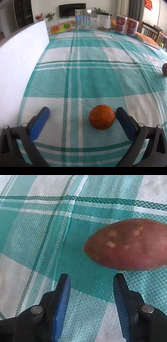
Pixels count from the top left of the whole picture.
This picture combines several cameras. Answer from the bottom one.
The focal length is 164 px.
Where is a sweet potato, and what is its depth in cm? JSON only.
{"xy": [144, 244], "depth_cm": 10.0}
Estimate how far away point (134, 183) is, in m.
0.17
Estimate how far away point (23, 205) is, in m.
0.24
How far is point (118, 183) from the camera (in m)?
0.17
